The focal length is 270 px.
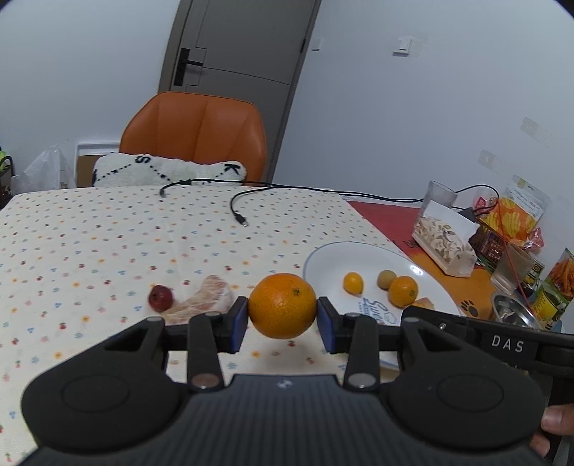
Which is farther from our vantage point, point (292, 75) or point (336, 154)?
point (292, 75)

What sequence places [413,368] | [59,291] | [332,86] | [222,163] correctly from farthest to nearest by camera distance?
[332,86], [222,163], [59,291], [413,368]

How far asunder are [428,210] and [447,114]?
547mm

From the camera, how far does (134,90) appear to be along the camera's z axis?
3.924ft

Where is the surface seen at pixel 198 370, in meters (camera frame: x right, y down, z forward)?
(-0.024, 0.036, 0.065)

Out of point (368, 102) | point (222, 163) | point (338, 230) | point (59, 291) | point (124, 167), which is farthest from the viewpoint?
point (368, 102)

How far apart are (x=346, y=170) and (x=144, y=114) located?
95.7 centimetres

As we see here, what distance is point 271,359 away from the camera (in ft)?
0.71

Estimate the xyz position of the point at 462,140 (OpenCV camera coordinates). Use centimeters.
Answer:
(62.5, -34.9, 73.9)

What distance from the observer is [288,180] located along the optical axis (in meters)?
1.76

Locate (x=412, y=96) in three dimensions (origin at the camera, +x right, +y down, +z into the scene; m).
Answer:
(0.526, -0.587, 0.892)

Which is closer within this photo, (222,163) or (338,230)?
(338,230)

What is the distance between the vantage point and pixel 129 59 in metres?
1.07

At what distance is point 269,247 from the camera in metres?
0.37

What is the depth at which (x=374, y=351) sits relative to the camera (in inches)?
2.93

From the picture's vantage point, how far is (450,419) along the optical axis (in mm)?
40

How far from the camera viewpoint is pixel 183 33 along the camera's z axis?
3.647 ft

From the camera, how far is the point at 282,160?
5.927 feet

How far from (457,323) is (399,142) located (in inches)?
41.08

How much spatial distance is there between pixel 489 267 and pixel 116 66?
1.91m

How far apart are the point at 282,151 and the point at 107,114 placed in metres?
1.21

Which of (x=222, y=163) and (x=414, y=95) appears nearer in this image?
(x=222, y=163)

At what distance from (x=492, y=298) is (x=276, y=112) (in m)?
1.71
